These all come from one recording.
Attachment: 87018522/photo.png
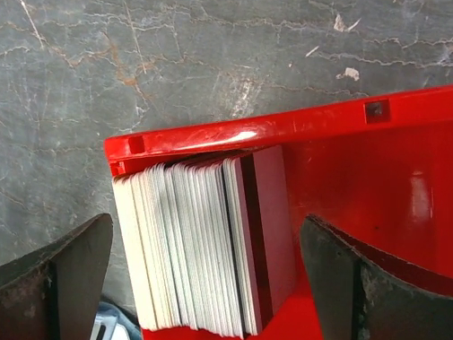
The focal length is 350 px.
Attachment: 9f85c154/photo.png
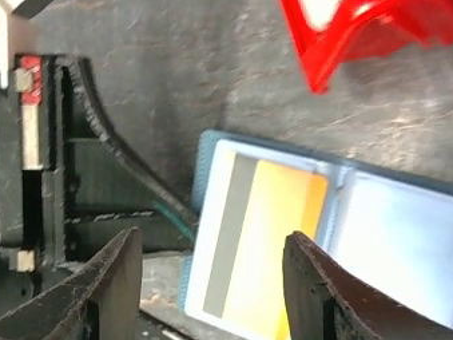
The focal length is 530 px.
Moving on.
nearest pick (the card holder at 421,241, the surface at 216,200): the card holder at 421,241
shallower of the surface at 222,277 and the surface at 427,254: the surface at 427,254
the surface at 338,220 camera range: 0.238 m
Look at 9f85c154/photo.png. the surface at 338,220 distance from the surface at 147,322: 0.148 m
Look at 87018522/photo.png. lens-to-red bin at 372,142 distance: 0.181 m
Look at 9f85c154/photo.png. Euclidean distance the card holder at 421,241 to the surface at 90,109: 0.155 m
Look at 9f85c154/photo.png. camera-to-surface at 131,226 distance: 0.267 m
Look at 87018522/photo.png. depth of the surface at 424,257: 0.181 m
